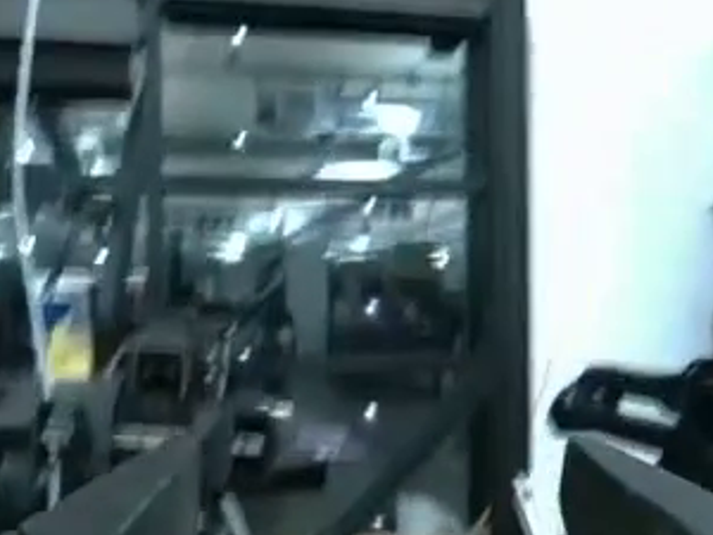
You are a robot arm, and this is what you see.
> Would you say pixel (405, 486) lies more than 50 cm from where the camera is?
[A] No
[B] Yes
[B] Yes
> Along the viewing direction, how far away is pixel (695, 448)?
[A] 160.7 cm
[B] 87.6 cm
[B] 87.6 cm
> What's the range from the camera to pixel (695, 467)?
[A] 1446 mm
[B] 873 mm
[B] 873 mm
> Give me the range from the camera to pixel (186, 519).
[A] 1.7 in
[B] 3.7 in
[B] 3.7 in
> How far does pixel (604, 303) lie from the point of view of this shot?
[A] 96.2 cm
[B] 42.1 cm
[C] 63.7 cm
[A] 96.2 cm
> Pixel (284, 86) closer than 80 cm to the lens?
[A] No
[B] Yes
[A] No
